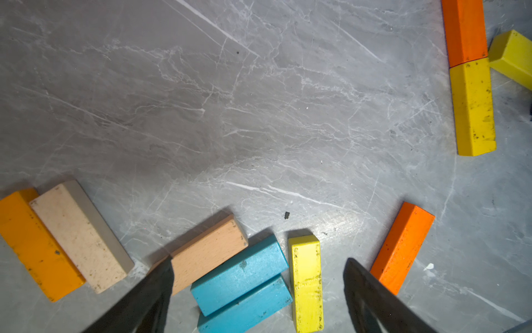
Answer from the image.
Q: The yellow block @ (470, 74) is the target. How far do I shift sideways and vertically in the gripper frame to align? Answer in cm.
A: 21.1 centimetres to the right, then 7.8 centimetres up
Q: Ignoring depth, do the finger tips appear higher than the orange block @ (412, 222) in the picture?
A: No
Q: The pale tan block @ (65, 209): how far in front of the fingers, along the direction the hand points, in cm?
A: 5.6 centimetres
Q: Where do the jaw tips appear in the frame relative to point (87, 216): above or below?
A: Below
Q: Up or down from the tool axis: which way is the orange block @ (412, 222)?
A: Down
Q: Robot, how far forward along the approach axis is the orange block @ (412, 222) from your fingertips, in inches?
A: 3.3 inches
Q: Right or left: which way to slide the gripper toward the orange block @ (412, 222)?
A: Right
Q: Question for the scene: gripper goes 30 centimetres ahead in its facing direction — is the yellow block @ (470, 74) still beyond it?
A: No
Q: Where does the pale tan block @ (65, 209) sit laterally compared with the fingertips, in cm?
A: 15.7 centimetres to the left
